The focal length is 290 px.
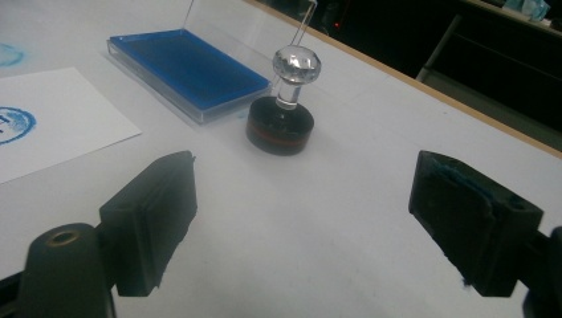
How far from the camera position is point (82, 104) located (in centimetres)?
21.3

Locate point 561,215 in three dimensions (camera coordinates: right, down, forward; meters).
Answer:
(0.261, 0.051, 0.265)

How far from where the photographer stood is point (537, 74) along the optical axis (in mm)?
1264

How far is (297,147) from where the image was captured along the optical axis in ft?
0.74

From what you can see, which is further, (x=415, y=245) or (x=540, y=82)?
(x=540, y=82)

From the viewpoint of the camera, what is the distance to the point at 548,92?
1.26 metres

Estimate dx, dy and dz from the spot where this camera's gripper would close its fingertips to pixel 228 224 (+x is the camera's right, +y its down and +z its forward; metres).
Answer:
(-0.039, 0.030, 0.056)

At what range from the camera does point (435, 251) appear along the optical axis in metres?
0.19

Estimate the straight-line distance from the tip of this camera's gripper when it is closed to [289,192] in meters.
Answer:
0.09

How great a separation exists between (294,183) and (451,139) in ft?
0.71

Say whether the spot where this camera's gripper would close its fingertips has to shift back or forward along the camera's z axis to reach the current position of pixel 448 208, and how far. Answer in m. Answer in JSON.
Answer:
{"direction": "back", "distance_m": 0.031}

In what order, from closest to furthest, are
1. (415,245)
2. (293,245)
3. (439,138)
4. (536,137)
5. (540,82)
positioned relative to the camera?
(293,245)
(415,245)
(439,138)
(540,82)
(536,137)

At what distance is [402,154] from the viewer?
27.3 cm

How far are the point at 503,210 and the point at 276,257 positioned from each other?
0.12 meters

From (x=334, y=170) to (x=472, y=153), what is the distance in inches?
7.22

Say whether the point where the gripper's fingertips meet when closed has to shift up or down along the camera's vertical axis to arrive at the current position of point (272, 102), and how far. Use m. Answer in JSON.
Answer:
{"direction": "up", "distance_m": 0.053}

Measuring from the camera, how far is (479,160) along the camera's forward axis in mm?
300

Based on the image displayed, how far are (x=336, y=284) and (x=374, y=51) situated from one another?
6.217 ft

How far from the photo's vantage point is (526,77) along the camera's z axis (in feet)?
4.22

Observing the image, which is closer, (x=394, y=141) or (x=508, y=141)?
(x=394, y=141)

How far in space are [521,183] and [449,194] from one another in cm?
28.9

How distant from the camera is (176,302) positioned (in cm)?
13.2

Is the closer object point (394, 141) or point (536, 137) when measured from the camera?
point (394, 141)

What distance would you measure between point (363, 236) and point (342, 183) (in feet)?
0.15

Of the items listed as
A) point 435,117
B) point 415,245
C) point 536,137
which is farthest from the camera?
point 536,137

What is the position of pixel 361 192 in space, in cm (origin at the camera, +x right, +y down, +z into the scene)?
(6.2, 2.5, 21.8)

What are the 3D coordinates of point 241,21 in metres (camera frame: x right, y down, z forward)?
(-0.038, -0.139, 0.288)
